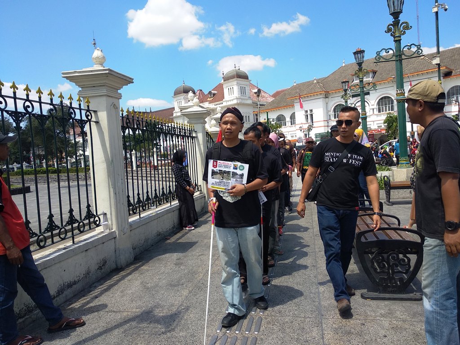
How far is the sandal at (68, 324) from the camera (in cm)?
294.1
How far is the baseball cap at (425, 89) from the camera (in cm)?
199.0
